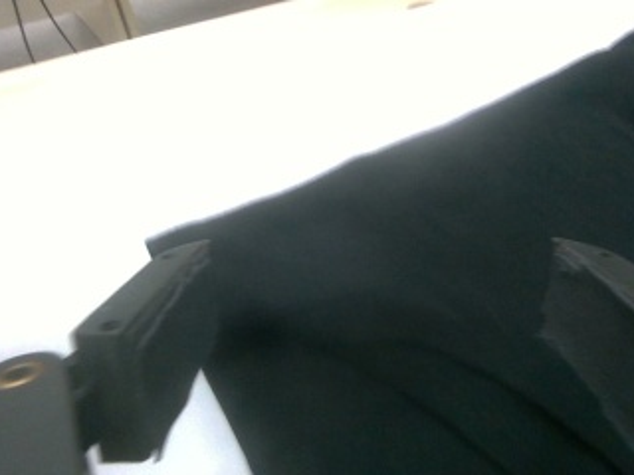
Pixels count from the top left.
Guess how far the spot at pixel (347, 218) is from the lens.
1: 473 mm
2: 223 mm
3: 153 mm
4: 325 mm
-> 2
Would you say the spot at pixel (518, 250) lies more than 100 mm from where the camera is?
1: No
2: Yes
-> 2
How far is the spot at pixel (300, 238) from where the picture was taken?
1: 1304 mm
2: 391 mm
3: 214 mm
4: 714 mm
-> 3
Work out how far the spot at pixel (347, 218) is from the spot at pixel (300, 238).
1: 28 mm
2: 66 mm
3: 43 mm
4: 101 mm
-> 1
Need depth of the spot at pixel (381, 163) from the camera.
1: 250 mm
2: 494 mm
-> 1
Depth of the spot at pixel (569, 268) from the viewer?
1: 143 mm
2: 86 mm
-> 2
